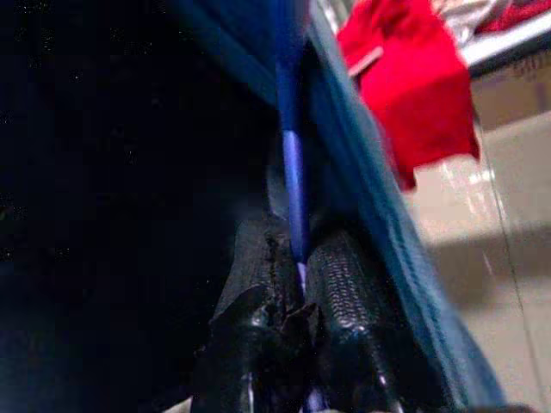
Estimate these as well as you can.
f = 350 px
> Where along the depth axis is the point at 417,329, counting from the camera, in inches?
2.8 in
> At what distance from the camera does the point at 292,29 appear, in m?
0.072 m
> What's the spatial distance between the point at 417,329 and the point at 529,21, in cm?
60.6 cm
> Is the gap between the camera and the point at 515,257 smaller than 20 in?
No
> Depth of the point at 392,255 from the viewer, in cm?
7.6 cm
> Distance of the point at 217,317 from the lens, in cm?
6.2 cm
